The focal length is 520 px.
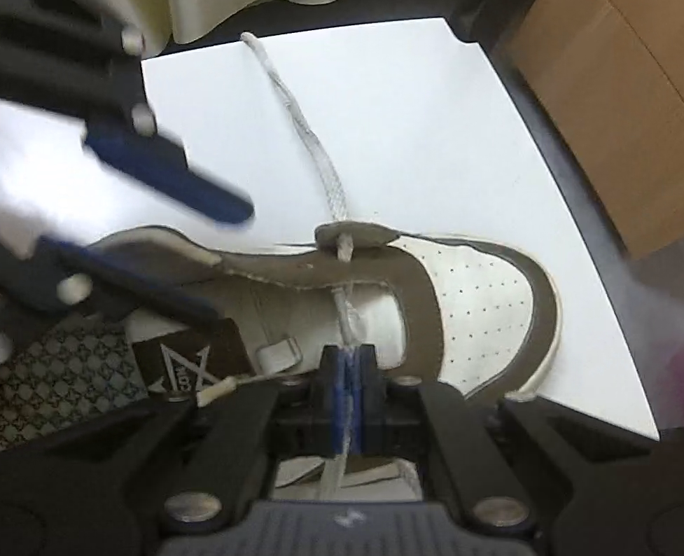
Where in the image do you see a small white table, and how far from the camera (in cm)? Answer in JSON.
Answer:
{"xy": [416, 119], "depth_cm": 29.8}

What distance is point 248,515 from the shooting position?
0.061 meters

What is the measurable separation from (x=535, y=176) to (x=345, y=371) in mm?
228

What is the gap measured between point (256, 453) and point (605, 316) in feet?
0.871

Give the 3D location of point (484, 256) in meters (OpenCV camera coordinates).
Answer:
(0.060, -0.009, 0.215)

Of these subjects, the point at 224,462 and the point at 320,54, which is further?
the point at 320,54

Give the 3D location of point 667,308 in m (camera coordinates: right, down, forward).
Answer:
(0.545, 0.062, 0.756)

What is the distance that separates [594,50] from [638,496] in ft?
2.325

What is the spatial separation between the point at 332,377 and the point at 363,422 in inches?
0.64

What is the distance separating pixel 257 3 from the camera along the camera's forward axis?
589 mm

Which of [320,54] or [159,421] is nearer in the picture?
[159,421]

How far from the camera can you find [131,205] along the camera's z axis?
0.845 feet

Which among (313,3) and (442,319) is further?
(313,3)

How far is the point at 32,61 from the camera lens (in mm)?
124

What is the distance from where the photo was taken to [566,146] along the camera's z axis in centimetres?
79.6

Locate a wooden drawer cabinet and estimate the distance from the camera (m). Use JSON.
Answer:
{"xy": [675, 63], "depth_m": 0.488}

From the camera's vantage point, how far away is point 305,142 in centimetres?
28.2

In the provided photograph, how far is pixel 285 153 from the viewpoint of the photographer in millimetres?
279

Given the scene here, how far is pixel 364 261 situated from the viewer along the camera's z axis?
18.9 centimetres
